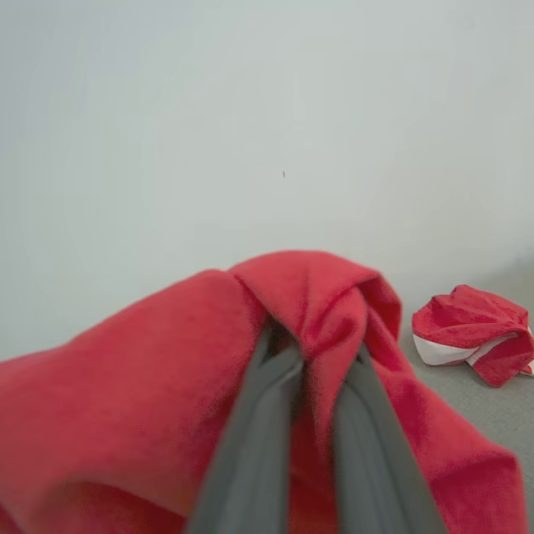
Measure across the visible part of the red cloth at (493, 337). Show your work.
Physical span ≈ 16.6 cm
Edge pixels: (434, 297), (530, 362)
Span in the image = √((530 − 434)² + (362 − 297)²) = 116 px
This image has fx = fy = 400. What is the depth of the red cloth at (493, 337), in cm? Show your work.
Depth = focal length × physical span ÷ span in the image = 400 × 16.6 ÷ 116 = 57.2 cm
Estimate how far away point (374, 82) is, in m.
0.662
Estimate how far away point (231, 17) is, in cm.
48.8
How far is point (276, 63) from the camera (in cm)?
54.3
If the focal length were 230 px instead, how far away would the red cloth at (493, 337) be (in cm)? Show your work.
Depth = focal length × physical span ÷ span in the image = 230 × 16.6 ÷ 116 = 32.9 cm
